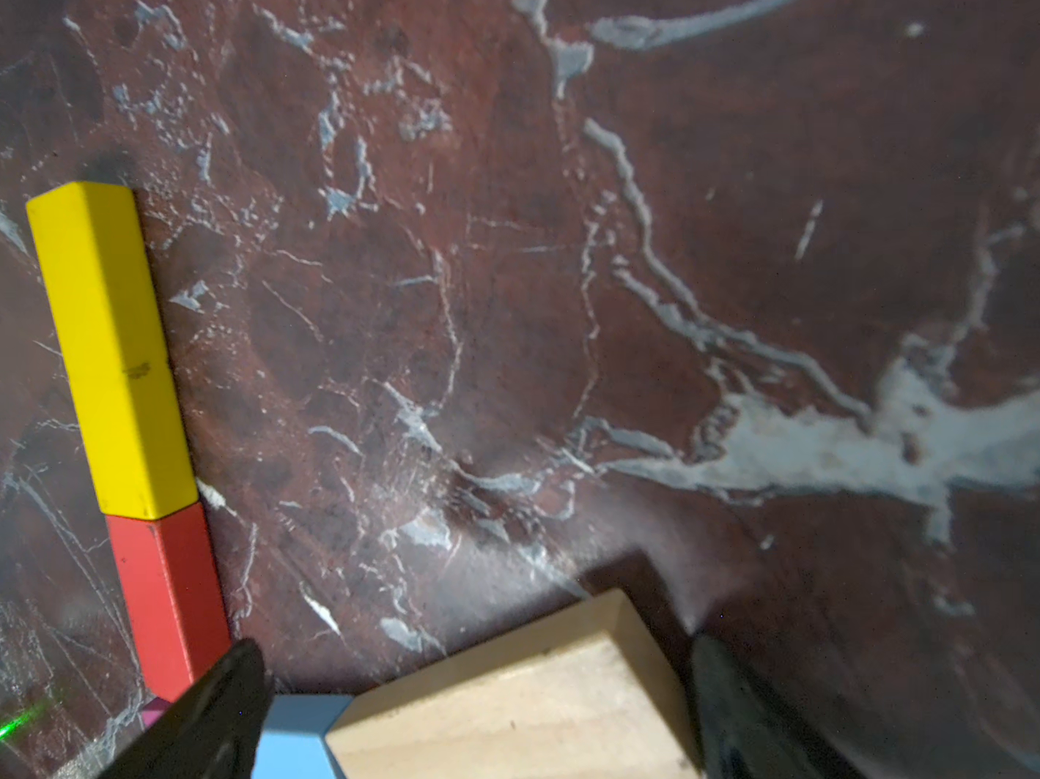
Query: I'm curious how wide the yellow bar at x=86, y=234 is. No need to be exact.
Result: approximately 31 millimeters
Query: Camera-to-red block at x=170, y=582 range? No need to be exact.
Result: approximately 149 millimeters
